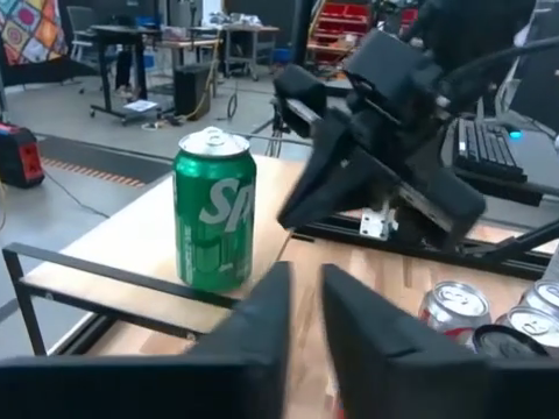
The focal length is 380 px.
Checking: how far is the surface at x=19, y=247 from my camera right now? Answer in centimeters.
Looks like 29.7 cm.
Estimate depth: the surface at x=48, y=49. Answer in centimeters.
513.5 cm, roughly.
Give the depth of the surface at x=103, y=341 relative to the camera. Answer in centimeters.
I'd estimate 44.3 cm.
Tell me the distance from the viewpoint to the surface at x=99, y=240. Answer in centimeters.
Maybe 37.1 cm.
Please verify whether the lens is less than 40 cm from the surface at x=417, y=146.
Yes.
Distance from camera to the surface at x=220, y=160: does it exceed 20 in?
No.
